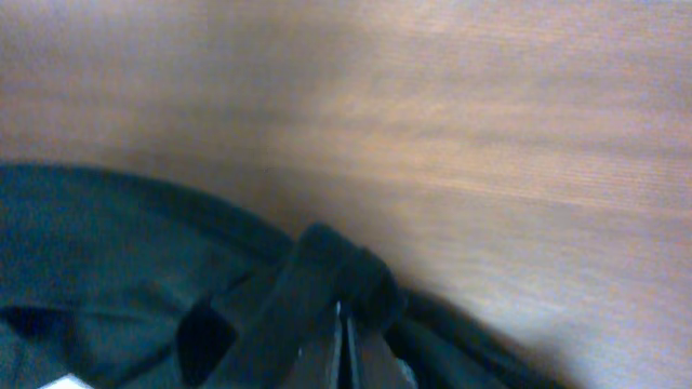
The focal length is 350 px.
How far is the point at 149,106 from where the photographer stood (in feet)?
0.987

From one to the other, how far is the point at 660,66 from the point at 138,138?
394 millimetres

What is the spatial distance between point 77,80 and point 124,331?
22.9 centimetres

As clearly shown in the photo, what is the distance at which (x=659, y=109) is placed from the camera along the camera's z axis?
9.01 inches

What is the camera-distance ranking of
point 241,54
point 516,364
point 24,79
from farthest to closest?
point 24,79 > point 241,54 > point 516,364

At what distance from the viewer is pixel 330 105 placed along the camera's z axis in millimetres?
271

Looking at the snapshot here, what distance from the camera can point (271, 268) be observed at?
246mm

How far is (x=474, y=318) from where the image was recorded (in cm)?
23.6

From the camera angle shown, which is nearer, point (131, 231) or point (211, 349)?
point (211, 349)

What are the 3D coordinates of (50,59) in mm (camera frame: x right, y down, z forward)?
(-275, -126, 327)

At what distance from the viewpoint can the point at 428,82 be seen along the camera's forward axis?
0.259 metres

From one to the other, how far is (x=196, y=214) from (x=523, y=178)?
23.8 cm

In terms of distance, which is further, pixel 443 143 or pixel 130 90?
pixel 130 90

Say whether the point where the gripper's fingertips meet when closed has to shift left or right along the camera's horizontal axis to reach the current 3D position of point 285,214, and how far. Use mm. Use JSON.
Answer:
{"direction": "left", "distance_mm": 43}

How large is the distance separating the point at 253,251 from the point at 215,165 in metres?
0.081

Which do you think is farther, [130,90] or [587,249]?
[130,90]

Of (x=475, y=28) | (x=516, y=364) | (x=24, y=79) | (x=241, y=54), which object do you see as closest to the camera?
(x=516, y=364)

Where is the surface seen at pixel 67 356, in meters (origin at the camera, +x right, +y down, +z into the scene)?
(-0.215, 0.127, 0.271)

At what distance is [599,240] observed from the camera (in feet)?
0.745

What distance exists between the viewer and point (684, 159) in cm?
22.3

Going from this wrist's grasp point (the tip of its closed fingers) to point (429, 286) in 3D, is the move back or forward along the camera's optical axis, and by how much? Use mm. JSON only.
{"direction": "forward", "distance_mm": 149}

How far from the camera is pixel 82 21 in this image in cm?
32.5

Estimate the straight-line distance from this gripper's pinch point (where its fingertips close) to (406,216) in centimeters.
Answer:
16.4

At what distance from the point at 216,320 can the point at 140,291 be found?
2.68 inches

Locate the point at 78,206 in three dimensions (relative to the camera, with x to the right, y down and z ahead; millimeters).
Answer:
(-199, 10, 261)

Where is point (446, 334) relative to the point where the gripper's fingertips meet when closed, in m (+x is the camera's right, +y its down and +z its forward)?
(0.070, 0.061, 0.143)

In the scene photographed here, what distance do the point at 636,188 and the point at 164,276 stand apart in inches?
12.90
